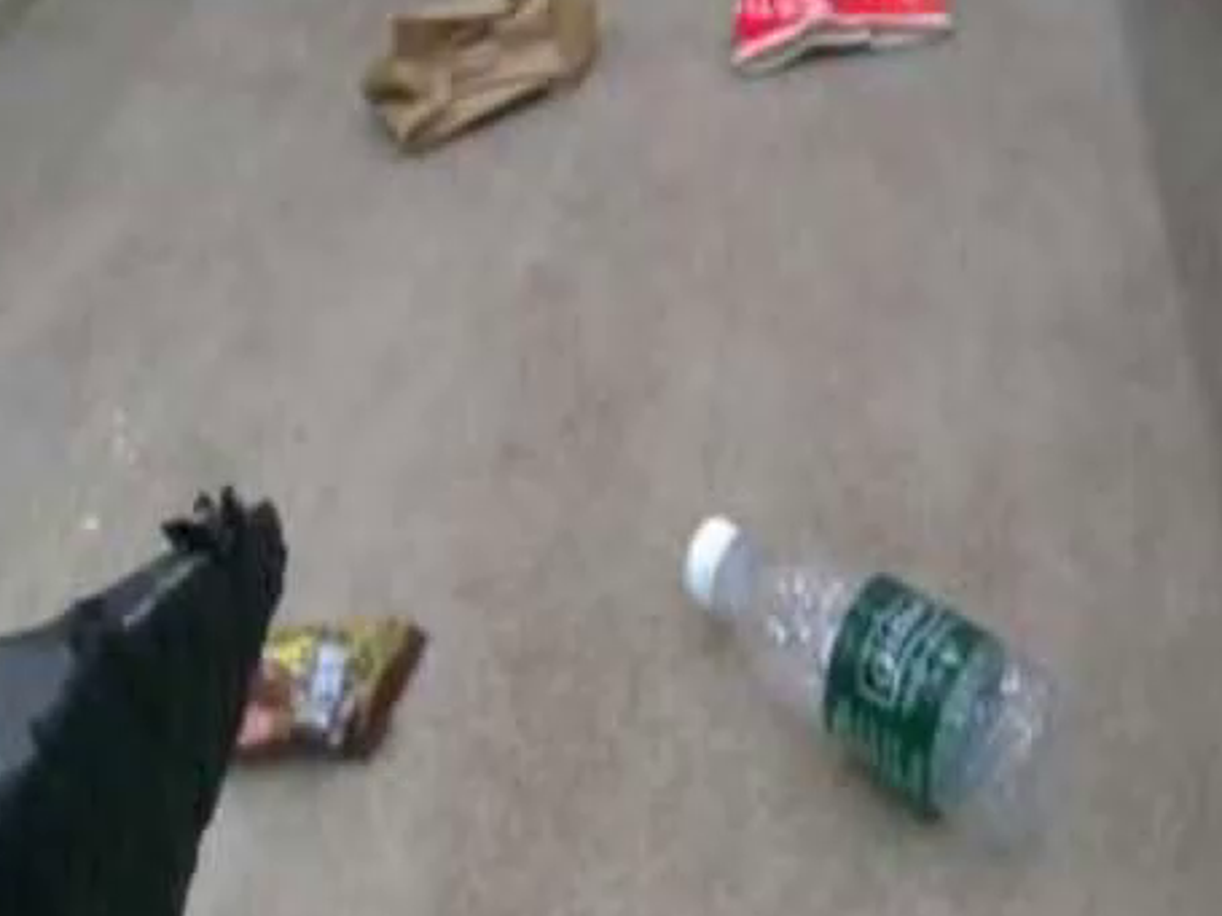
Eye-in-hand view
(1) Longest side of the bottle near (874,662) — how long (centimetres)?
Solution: 17.9
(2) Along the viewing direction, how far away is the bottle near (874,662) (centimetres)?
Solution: 53.6
